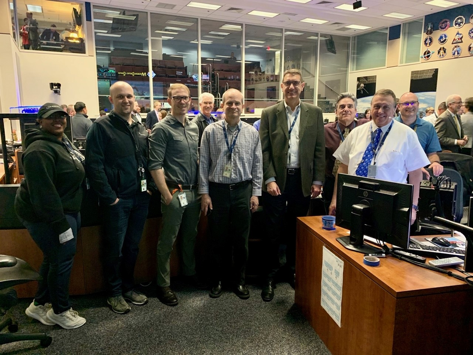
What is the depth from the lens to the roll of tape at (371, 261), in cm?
157.5
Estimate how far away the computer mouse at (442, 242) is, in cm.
184.5
